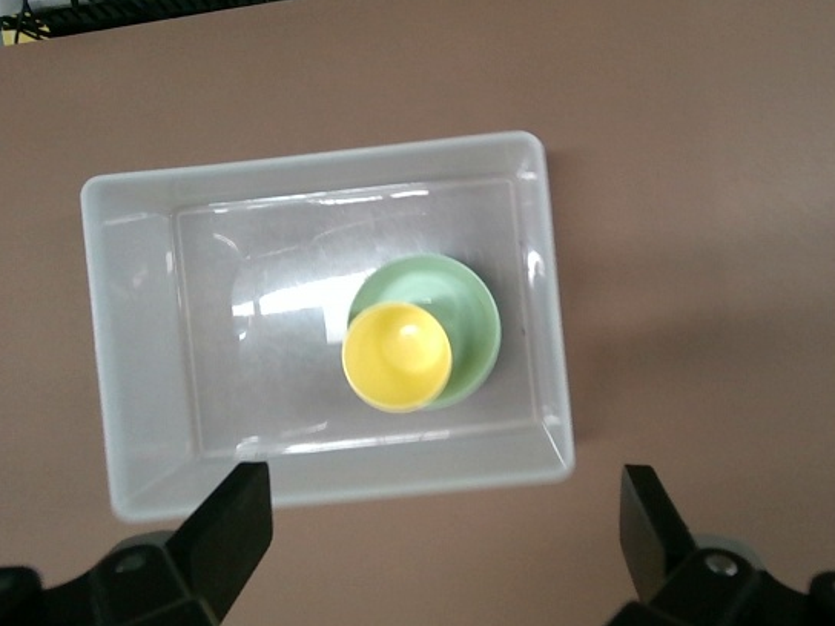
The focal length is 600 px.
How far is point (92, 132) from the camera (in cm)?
50.9
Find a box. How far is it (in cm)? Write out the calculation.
Location: (100, 347)
Opposite edges: (96, 349), (559, 304)
Apparent size = sqrt((559 - 96)^2 + (349 - 304)^2) = 465 px
Real size ≈ 33.5 cm
Depth = focal length * real size / apparent size = 600 * 33.5 / 465 = 43.2 cm
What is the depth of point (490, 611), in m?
0.51
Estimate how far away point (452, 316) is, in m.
0.47
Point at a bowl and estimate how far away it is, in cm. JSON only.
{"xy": [465, 304], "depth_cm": 47.4}
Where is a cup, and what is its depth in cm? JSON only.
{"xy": [398, 356], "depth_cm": 43.1}
